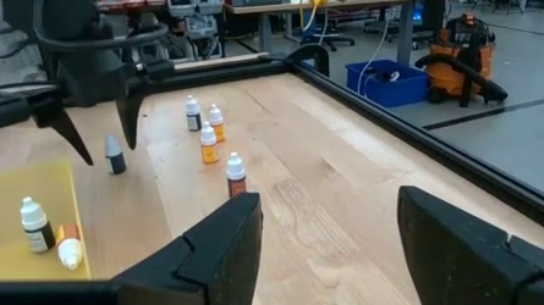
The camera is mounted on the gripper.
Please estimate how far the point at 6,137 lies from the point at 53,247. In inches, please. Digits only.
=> 12.1
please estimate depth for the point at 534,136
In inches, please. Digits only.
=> 86.2
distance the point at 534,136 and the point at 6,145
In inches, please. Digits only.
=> 98.1
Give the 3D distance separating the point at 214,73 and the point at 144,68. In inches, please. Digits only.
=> 12.7
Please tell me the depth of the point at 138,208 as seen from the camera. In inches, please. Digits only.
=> 15.5
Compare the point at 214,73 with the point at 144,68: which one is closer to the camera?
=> point at 144,68
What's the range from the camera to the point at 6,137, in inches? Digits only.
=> 22.4
